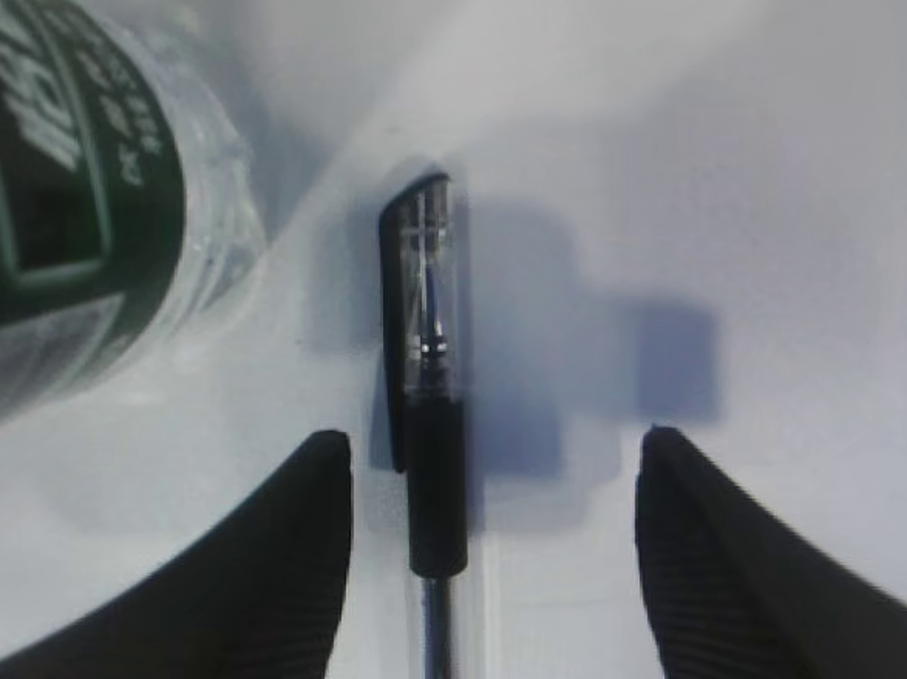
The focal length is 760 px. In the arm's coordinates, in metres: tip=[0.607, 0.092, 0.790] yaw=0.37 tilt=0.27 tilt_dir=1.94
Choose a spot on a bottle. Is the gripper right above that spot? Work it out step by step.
Bottle: at (125, 224)
Spot straight below the gripper: (494, 459)
Gap right in the picture ~ -0.036 m
Gap up in the picture ~ 0.042 m
Picture right, in the arm's axes = (cos(yaw), sin(yaw)) = (cos(0.37), sin(0.37)) = (0.932, 0.362)
Picture up, in the arm's axes = (-sin(yaw), cos(yaw)) = (-0.362, 0.932)
Move = gap right * picture right + gap up * picture up = -0.036 * (0.932, 0.362) + 0.042 * (-0.362, 0.932) = (-0.049, 0.026) m
Target = tip + move = (0.607, 0.092) + (-0.049, 0.026) = (0.558, 0.118) m
Distance to move = sqrt((-0.049)**2 + 0.026**2) = 0.055 m
Lined up (within 0.02 m)? 0.055 >= 0.02, so no
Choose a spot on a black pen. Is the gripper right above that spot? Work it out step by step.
Black pen: at (416, 222)
Spot straight below the gripper: (494, 459)
Gap right in the picture ~ -0.013 m
Gap up in the picture ~ 0.041 m
Picture right, in the arm's axes = (cos(yaw), sin(yaw)) = (cos(0.37), sin(0.37)) = (0.932, 0.362)
Picture up, in the arm's axes = (-sin(yaw), cos(yaw)) = (-0.362, 0.932)
Move = gap right * picture right + gap up * picture up = -0.013 * (0.932, 0.362) + 0.041 * (-0.362, 0.932) = (-0.027, 0.034) m
Target = tip + move = (0.607, 0.092) + (-0.027, 0.034) = (0.580, 0.126) m
Distance to move = sqrt((-0.027)**2 + 0.034**2) = 0.043 m
Lined up (within 0.02 m)? 0.043 >= 0.02, so no
